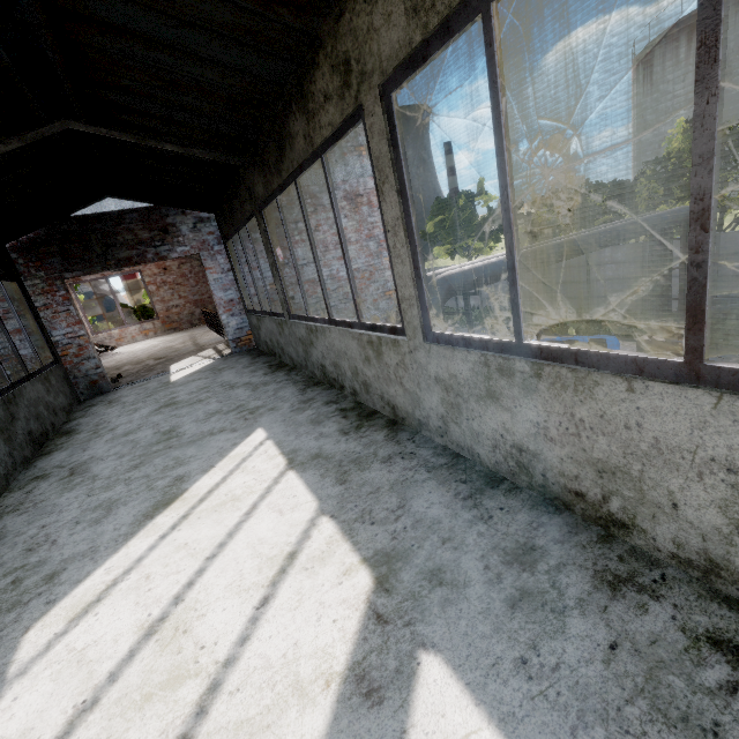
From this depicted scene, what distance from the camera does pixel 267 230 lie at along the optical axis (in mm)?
4906

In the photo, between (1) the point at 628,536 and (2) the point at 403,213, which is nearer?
(1) the point at 628,536

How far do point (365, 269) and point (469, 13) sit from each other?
8045mm

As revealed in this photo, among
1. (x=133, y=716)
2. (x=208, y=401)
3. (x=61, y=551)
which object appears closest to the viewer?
(x=133, y=716)

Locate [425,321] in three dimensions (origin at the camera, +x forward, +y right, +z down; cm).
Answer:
(250, 38, -32)

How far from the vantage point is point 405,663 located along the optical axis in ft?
4.54

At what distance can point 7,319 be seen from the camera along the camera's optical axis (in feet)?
21.0

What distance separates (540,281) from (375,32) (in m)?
25.2

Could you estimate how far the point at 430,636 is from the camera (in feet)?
4.78

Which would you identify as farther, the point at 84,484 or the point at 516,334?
the point at 84,484

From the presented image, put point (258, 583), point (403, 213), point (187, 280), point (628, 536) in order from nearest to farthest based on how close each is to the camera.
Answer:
1. point (628, 536)
2. point (258, 583)
3. point (403, 213)
4. point (187, 280)

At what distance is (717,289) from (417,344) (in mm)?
21122

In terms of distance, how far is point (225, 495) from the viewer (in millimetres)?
2758

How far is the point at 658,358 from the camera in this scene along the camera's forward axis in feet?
4.38

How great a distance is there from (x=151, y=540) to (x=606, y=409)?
2755 mm

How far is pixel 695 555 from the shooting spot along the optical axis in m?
1.43

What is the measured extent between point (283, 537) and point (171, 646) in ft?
2.28

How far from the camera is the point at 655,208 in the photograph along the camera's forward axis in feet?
67.3

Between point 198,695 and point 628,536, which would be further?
point 628,536

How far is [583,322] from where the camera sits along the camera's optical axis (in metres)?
20.6

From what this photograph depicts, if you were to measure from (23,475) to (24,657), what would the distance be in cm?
313

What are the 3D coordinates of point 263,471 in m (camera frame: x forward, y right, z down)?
(2.98, -0.85, 0.82)

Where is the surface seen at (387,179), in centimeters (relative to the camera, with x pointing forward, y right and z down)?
(231, 11, -119)
